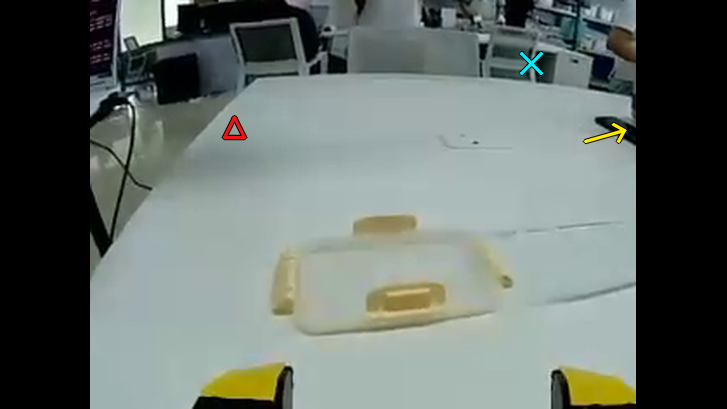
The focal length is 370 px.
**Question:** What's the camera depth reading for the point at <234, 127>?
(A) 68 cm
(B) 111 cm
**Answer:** A

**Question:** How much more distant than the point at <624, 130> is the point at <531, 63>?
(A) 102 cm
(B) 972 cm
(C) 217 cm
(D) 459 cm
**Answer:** C

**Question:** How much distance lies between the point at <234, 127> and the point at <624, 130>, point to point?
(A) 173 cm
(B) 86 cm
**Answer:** B

